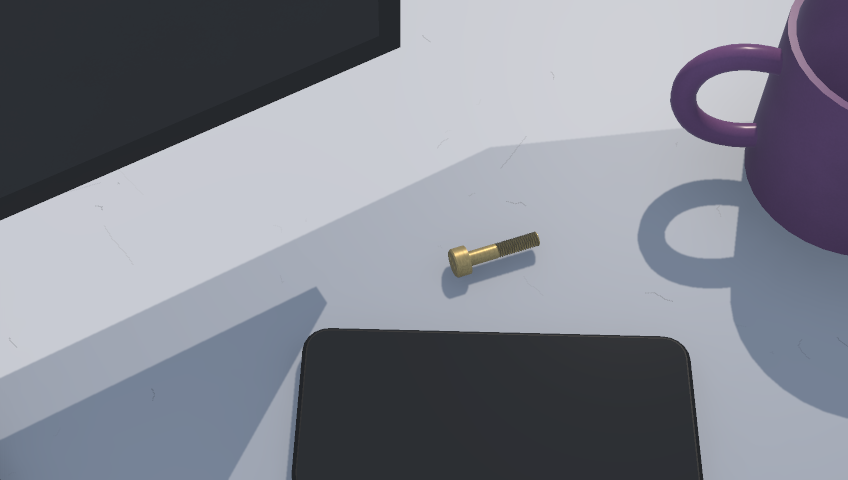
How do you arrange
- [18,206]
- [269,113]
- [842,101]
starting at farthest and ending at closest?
[269,113], [842,101], [18,206]

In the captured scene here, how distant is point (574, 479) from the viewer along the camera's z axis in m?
0.447

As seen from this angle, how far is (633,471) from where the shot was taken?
0.449 metres

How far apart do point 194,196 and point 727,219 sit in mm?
212

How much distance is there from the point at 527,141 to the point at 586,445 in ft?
0.469

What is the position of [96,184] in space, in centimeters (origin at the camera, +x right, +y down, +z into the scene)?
(-13.2, -2.2, 52.7)

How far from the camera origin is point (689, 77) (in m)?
0.491

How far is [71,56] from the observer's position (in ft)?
1.284

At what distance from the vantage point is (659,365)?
1.550ft

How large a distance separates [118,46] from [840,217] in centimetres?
27.2

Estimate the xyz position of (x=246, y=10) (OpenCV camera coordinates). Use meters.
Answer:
(-0.056, -0.073, 0.417)

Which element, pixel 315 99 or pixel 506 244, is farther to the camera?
pixel 315 99

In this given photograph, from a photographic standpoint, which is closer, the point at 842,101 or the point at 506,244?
the point at 842,101

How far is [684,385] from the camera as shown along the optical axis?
468 mm

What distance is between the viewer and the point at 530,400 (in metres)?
0.464

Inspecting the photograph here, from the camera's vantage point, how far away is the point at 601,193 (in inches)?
20.75

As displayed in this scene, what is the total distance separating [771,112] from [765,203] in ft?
0.136

